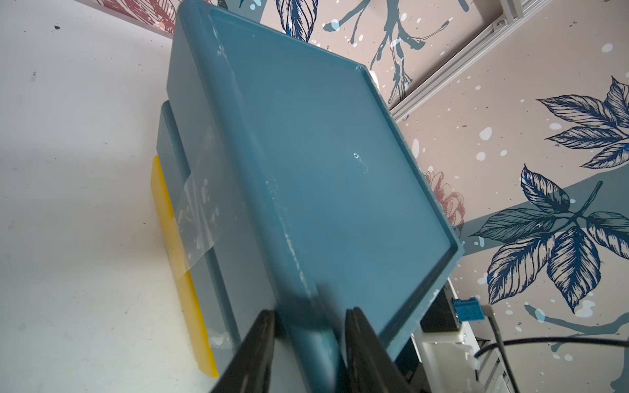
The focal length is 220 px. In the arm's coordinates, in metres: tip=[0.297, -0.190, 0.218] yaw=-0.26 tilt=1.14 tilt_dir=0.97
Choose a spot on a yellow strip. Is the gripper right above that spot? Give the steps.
Yellow strip: at (204, 355)
Spot straight below the gripper: (311, 317)
Gap right in the picture ≈ 0.005 m, after correcting for the viewing angle (in raw pixels, the point is left of the landing spot)
Gap up in the picture ≈ -0.022 m
Picture right, in the arm's axes = (cos(yaw), sin(yaw)) = (cos(-0.26), sin(-0.26)) = (0.966, -0.257)
Picture up, in the arm's axes = (-sin(yaw), cos(yaw)) = (0.257, 0.966)
Move = gap right × picture right + gap up × picture up = 0.005 × (0.966, -0.257) + (-0.022) × (0.257, 0.966) = (-0.001, -0.023) m
New position = tip + move = (0.297, -0.190) + (-0.001, -0.023) = (0.296, -0.213) m
Length of the move = √((-0.001)² + (-0.023)²) = 0.023 m
Lined up (within 0.02 m)? 0.023 ≥ 0.02, so no
